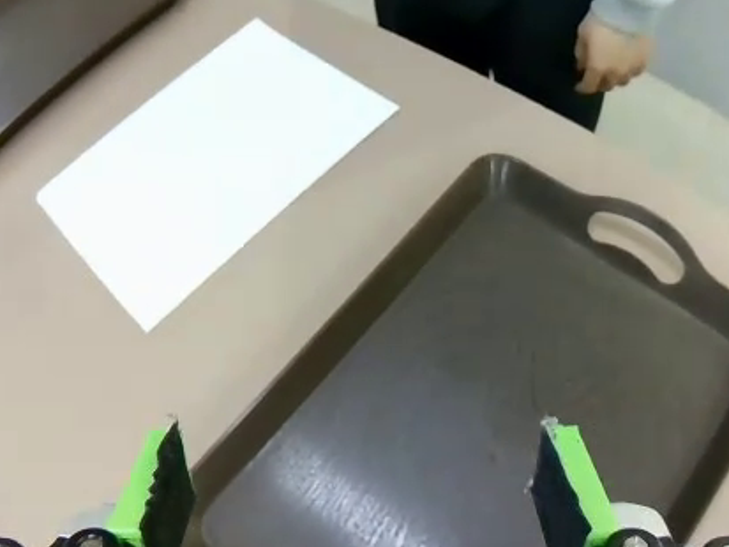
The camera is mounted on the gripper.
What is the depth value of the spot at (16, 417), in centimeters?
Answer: 46.5 centimeters
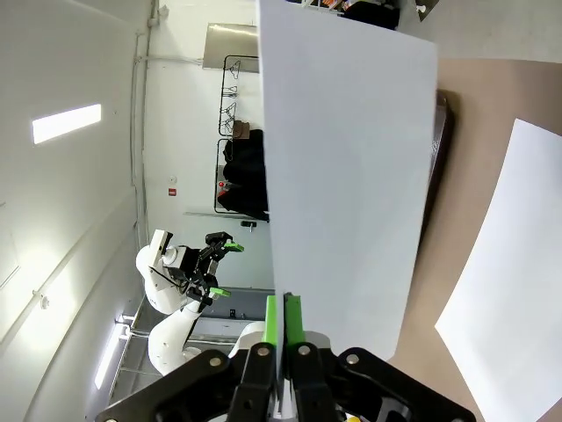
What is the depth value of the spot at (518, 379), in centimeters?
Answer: 22.7 centimeters
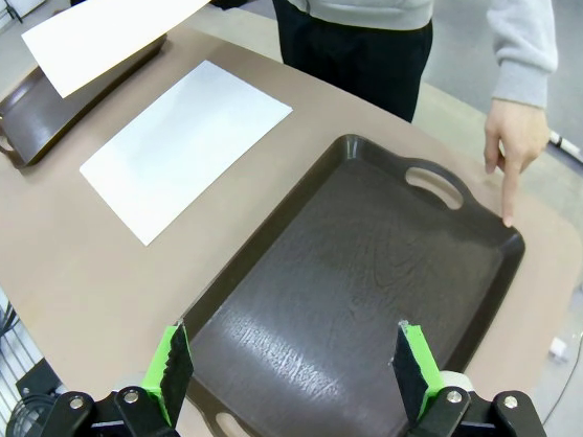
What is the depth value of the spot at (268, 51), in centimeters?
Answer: 191.2 centimeters
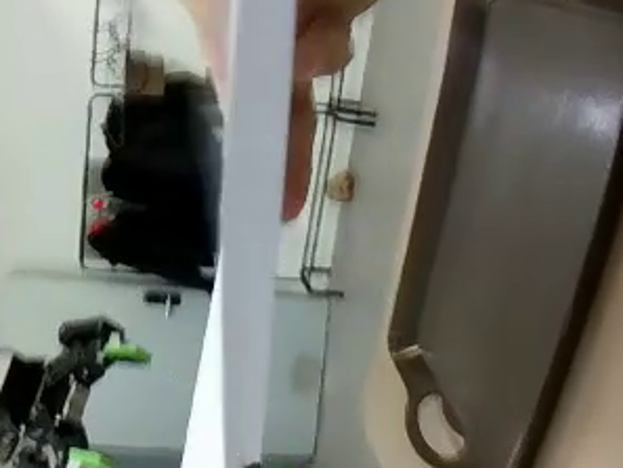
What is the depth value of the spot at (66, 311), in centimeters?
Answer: 452.0 centimeters
